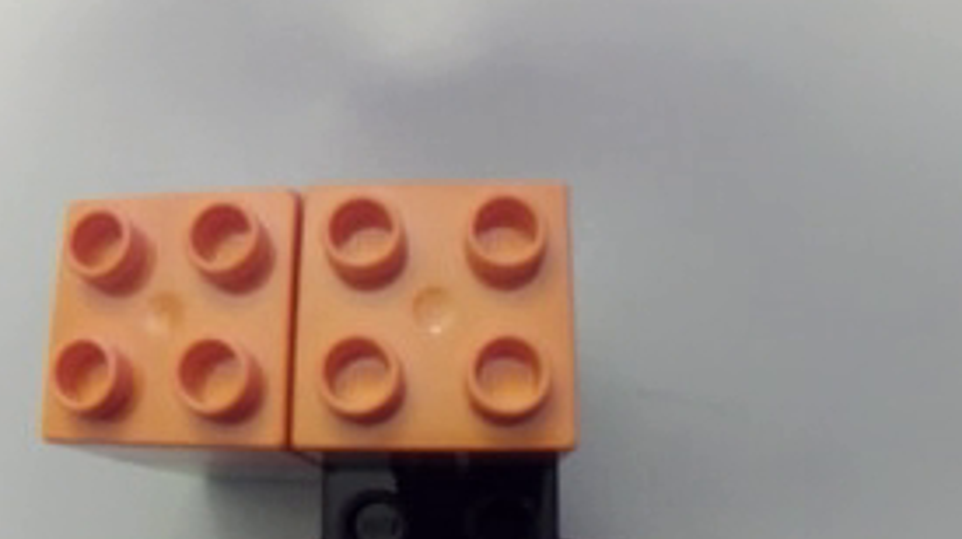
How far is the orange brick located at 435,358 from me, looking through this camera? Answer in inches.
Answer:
3.4
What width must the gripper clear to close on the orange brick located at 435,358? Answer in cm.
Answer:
3.0
